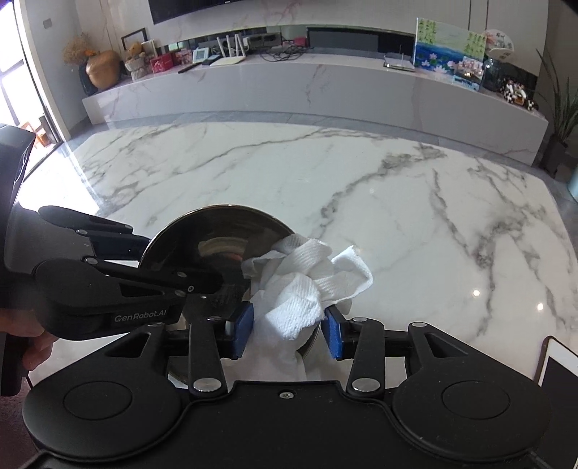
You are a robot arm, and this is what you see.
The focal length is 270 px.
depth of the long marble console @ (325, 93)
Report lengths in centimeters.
Roughly 122.7 cm.

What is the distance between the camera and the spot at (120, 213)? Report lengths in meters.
Roughly 0.363 m.

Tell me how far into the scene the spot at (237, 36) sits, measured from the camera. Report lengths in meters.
Roughly 1.240 m.

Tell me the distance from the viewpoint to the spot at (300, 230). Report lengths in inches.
Roughly 12.1 in.

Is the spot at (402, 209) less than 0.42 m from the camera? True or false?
True.

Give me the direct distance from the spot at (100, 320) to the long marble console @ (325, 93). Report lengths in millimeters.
Roughly 1412 mm.

